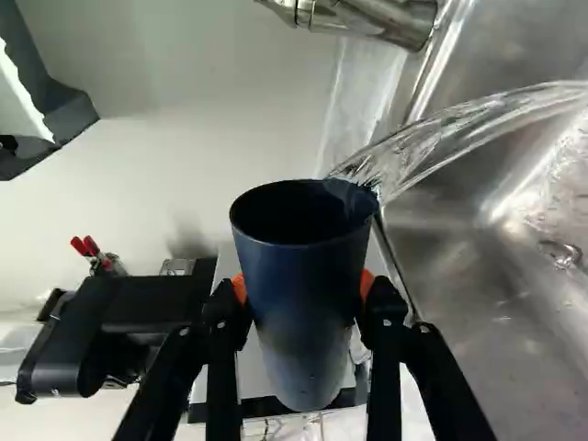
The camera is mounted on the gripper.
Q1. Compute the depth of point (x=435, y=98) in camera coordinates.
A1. The depth is 288 mm.

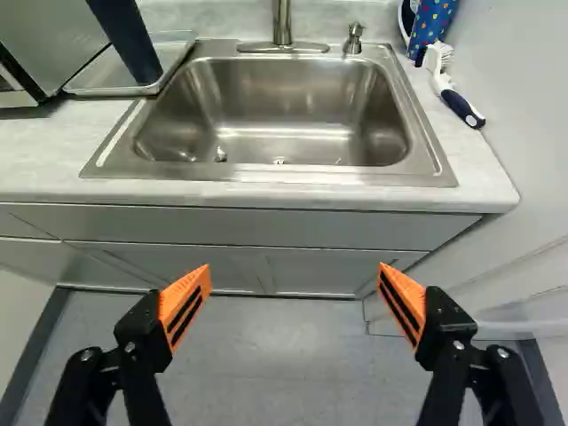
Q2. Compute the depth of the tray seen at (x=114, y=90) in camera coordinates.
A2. The depth is 460 mm.

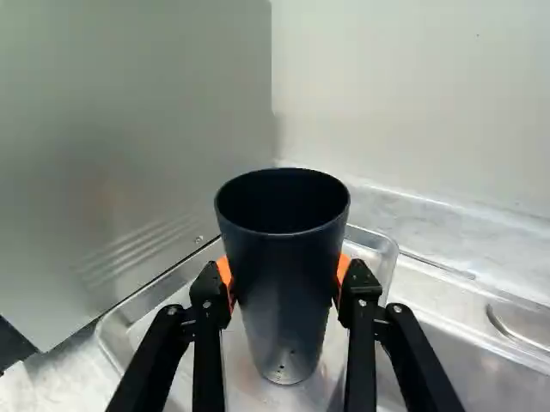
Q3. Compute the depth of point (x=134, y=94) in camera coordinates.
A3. The depth is 171 mm.

